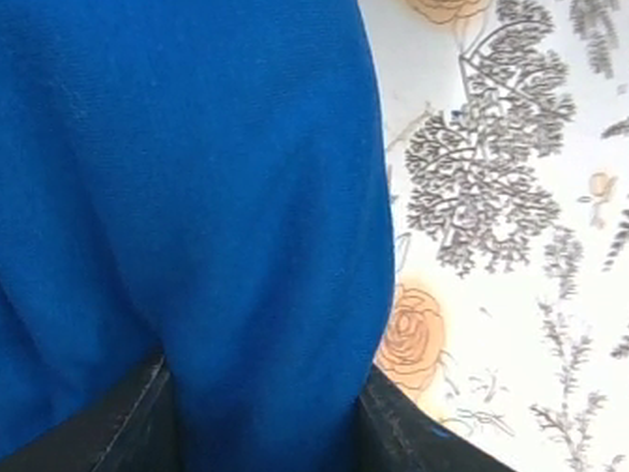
- In a straight line, how far is the blue fabric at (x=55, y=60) from the fingertips? Report lengths in metres. Return JSON.
- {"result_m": 0.071}
